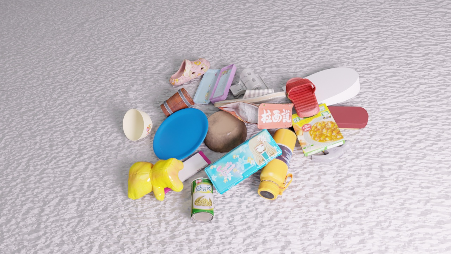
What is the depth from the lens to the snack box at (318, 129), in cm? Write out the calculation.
Edge pixels: (320, 104), (336, 146)
Physical span across the view ≈ 14.9 cm
Span in the image = sqrt((336 - 320)^2 + (146 - 104)^2) = 45 px
Focal length ≈ 320 px
Depth = focal length * physical span / span in the image = 320 * 14.9 / 45 = 106.0 cm
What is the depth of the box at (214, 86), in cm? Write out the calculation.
Edge pixels: (194, 102), (235, 66)
Physical span across the view ≈ 22.8 cm
Span in the image = sqrt((235 - 194)^2 + (102 - 66)^2) = 55 px
Depth = focal length * physical span / span in the image = 320 * 22.8 / 55 = 132.7 cm
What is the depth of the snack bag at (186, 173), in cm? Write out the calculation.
Edge pixels: (164, 190), (209, 160)
Physical span across the view ≈ 18.3 cm
Span in the image = sqrt((209 - 164)^2 + (190 - 160)^2) = 54 px
Depth = focal length * physical span / span in the image = 320 * 18.3 / 54 = 108.4 cm
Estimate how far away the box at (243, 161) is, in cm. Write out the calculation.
Edge pixels: (211, 182), (274, 140)
Physical span across the view ≈ 23.6 cm
Span in the image = sqrt((274 - 211)^2 + (182 - 140)^2) = 76 px
Depth = focal length * physical span / span in the image = 320 * 23.6 / 76 = 99.4 cm
